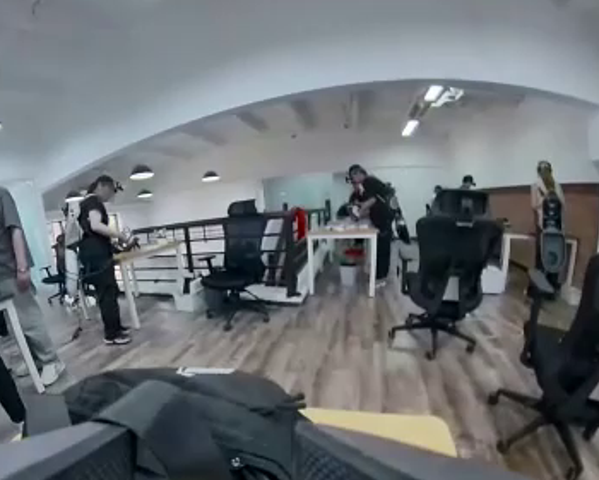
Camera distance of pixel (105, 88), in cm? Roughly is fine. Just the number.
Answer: 287
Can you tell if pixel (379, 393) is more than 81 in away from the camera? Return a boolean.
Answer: false
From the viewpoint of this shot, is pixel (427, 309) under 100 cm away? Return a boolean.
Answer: false
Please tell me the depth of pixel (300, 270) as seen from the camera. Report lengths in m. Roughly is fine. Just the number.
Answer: 3.30
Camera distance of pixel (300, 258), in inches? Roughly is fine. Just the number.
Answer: 129
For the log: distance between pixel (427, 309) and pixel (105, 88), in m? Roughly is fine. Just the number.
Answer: 4.55
